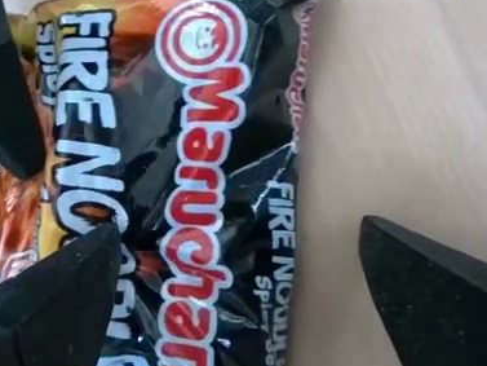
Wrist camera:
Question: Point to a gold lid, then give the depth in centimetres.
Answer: No gold lid in view, so I can't say.

